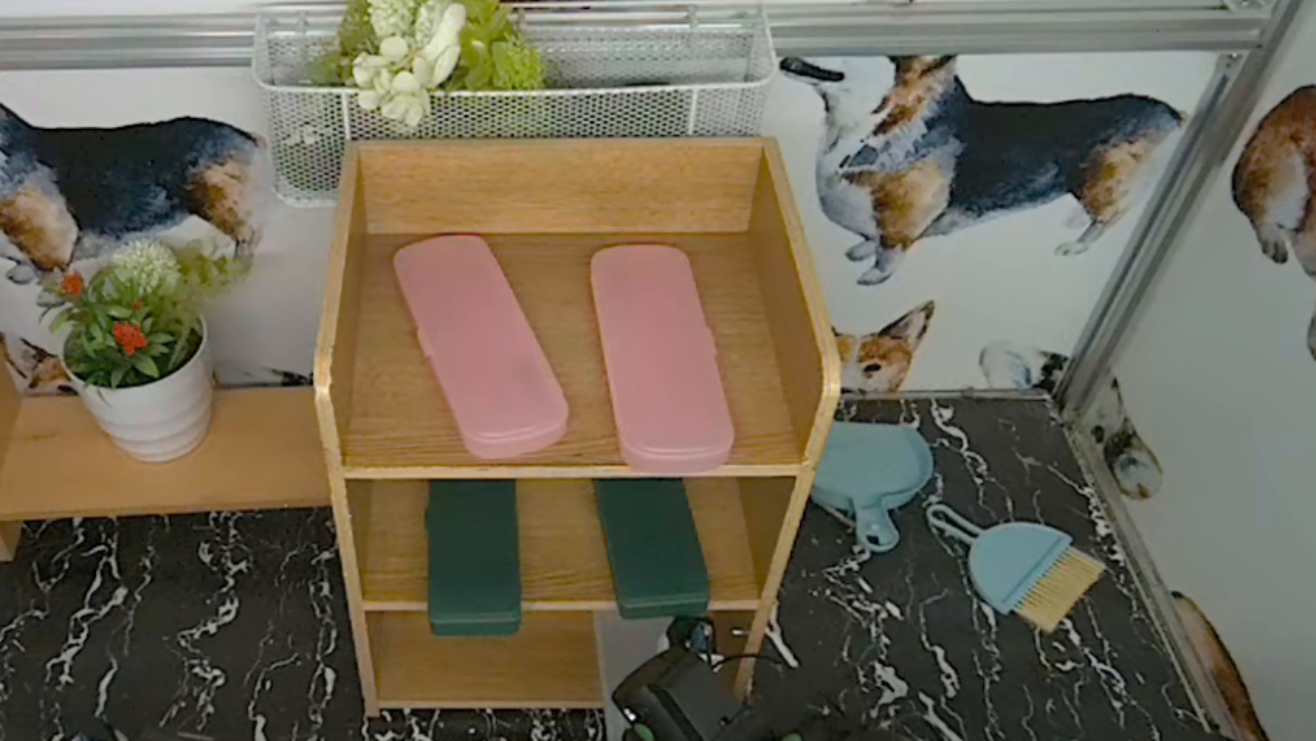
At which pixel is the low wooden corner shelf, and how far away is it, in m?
(27, 456), 1.117 m
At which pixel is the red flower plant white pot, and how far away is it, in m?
(137, 343), 0.992 m
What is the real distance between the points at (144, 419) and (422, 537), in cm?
31.1
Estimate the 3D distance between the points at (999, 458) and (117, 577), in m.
0.899
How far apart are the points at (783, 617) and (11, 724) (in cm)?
69.7
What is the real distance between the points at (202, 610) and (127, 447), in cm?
17.0
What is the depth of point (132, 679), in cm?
103.6
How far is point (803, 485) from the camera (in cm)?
77.3
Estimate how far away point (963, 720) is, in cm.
99.9
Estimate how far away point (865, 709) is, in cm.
100.9
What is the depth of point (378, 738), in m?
0.994
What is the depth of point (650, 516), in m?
0.901
